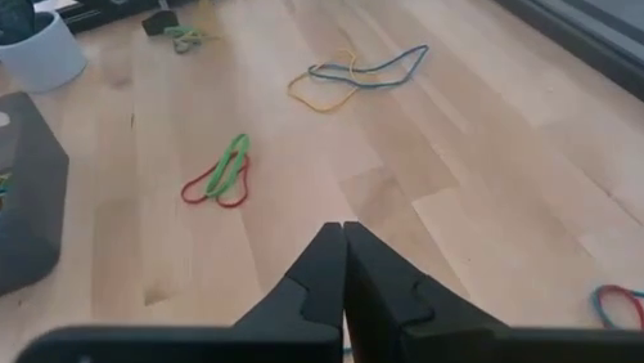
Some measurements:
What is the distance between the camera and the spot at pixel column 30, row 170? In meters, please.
0.358 m
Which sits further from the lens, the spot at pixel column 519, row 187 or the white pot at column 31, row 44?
the white pot at column 31, row 44
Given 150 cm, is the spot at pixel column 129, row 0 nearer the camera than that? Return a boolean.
true
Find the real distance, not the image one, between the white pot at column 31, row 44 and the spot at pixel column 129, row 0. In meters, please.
0.196 m
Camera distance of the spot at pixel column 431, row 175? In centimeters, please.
37.5 cm
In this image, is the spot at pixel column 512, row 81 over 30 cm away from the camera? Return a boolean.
true
